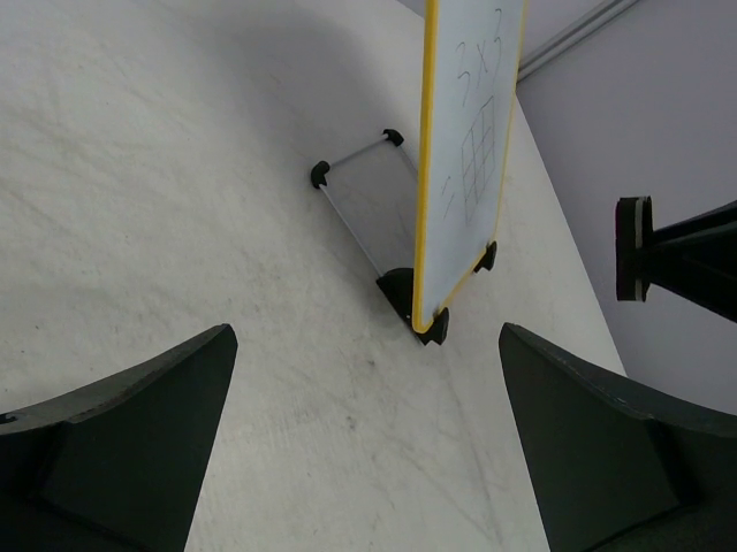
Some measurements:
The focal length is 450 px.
Only counting the approach direction, the whiteboard seen at (472, 35) is forward of the fingertip plane by 23.3 centimetres.
Aligning the TCP with the whiteboard seen at (472, 35) requires a shift to the right.
